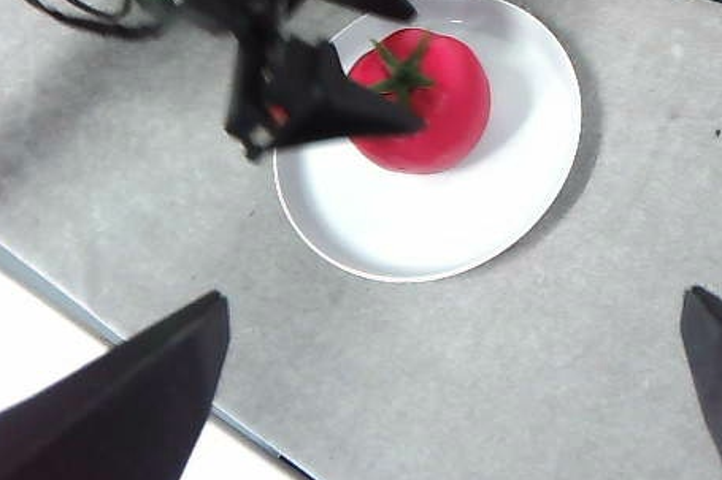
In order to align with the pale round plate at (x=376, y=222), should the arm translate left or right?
Left
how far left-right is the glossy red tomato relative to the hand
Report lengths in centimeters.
1.7 centimeters left
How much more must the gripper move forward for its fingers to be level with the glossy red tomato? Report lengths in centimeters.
25.3 centimeters
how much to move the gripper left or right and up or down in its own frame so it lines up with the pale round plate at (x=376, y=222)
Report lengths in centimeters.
4.5 centimeters left; 12.0 centimeters down
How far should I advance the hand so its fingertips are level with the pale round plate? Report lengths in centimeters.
26.1 centimeters
